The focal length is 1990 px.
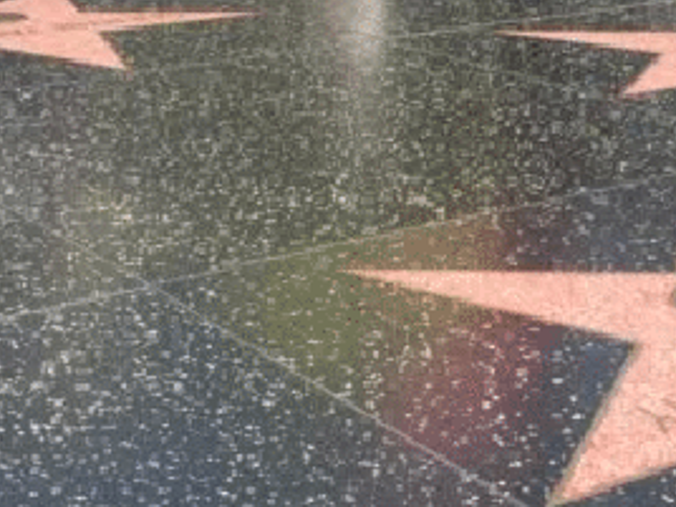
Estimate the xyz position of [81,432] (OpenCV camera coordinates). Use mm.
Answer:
(-320, 224, 2509)

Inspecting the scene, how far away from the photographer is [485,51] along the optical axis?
4.83 m

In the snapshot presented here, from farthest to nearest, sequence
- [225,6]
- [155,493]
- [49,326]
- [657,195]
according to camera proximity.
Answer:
[225,6]
[657,195]
[49,326]
[155,493]

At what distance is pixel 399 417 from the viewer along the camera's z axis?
8.36ft

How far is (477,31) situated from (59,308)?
2352mm

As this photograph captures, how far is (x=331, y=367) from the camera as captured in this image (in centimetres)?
272

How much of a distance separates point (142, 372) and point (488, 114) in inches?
64.9

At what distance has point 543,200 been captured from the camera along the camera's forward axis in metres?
3.52

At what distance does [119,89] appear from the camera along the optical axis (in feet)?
14.5

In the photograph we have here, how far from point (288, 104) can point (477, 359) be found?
1.61m

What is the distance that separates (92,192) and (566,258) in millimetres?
906

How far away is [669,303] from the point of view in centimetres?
293

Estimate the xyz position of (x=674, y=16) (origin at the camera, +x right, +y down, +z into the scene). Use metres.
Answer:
(0.90, -0.64, 5.29)

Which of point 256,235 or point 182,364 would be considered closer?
point 182,364

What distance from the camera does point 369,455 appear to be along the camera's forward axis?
2.44 m

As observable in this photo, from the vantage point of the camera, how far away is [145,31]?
5.11 metres

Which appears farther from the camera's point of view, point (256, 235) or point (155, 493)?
point (256, 235)

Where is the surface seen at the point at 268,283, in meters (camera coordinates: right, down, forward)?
(-0.11, 0.05, 3.07)

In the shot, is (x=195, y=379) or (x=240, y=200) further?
(x=240, y=200)

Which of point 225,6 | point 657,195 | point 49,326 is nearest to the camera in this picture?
point 49,326

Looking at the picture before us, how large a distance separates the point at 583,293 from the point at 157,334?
65 centimetres

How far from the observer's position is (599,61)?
4713mm

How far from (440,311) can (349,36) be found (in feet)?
7.17
